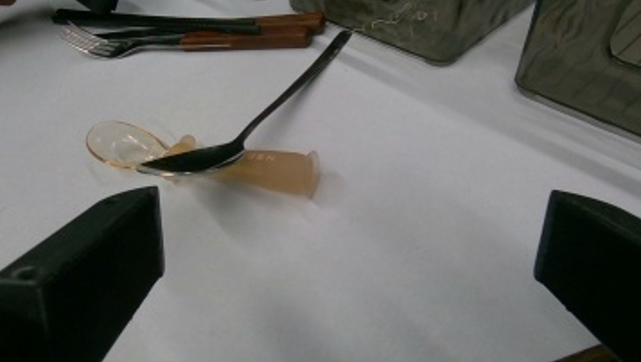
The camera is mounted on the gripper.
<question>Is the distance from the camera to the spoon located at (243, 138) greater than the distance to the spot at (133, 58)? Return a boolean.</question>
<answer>false</answer>
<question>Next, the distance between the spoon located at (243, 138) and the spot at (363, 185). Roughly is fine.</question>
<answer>~6 cm</answer>
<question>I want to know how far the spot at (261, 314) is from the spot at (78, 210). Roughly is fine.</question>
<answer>~12 cm</answer>
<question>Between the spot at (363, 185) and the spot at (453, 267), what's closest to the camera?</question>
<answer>the spot at (453, 267)</answer>
